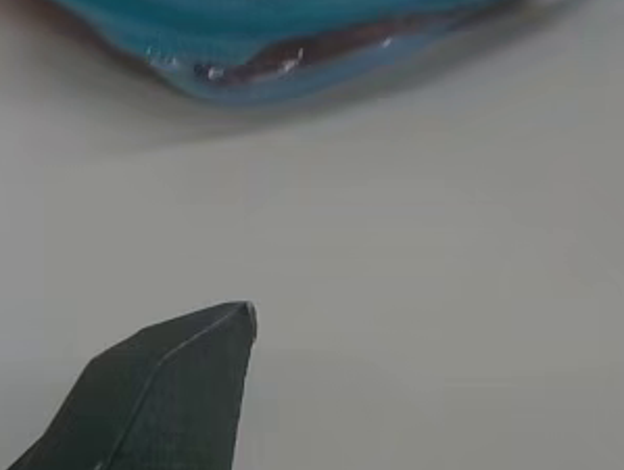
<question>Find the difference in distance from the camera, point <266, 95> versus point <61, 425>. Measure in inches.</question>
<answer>6.7 in</answer>
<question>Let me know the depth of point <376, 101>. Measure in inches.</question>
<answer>10.0 in</answer>
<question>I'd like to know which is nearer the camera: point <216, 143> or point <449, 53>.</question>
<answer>point <216, 143></answer>
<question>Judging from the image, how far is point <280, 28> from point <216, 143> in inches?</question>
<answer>1.5 in</answer>
